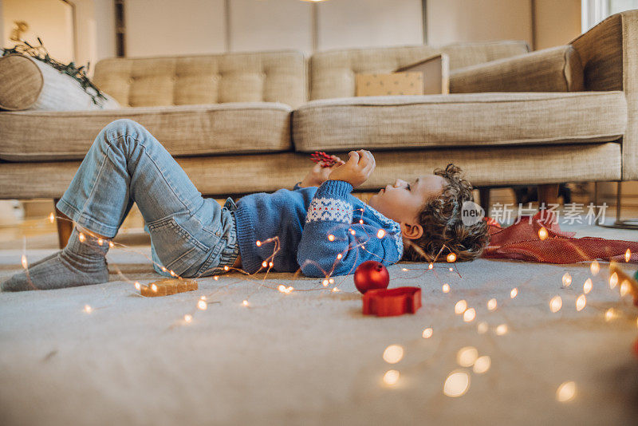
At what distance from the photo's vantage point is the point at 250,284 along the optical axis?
2.78 feet

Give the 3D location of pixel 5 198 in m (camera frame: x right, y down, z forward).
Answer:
(-1.05, -0.05, 1.36)

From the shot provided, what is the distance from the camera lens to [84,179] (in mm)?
847

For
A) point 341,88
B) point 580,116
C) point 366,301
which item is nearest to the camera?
point 366,301

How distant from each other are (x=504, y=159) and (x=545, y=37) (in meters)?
2.30

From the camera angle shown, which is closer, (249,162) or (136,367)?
(136,367)

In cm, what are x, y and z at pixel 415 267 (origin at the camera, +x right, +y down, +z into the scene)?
(24, 14, 101)

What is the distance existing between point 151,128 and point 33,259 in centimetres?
54

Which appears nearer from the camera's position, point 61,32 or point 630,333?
point 630,333

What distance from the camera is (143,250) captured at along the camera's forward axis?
1.45 metres

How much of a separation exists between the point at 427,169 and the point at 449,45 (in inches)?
47.4

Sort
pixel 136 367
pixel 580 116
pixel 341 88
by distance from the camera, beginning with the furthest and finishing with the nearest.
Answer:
pixel 341 88
pixel 580 116
pixel 136 367

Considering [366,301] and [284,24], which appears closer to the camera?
[366,301]

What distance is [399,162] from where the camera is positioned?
1412 mm

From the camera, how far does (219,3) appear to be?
11.1 ft

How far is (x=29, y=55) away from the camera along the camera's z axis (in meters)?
1.40

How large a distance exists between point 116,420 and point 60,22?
3.69 meters

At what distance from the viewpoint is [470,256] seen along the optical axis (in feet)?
3.39

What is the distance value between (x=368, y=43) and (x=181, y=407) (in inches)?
135

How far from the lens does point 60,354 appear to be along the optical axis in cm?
47

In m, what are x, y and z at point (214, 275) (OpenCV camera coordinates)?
(-0.24, 0.15, 0.94)

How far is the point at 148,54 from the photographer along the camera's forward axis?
3.36m

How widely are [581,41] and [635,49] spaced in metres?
0.25
